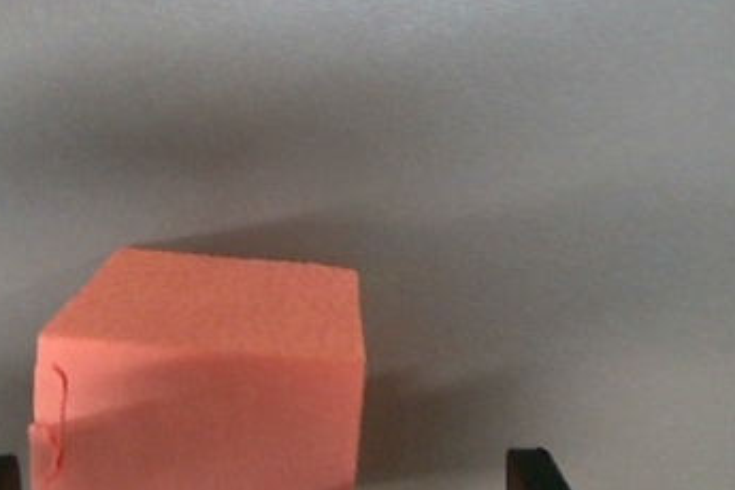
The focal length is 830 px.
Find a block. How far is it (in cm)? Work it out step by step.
Pixel: (199, 378)
Edges: (31, 441), (354, 467)
Apparent span = sqrt((354 - 31)^2 + (467 - 441)^2) = 324 px
Real span ≈ 5.5 cm
Distance = focal length * real span / apparent span = 830 * 5.5 / 324 = 14.1 cm
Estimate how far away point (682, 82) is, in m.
0.189
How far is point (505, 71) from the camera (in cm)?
18.8
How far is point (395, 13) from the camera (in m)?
0.186
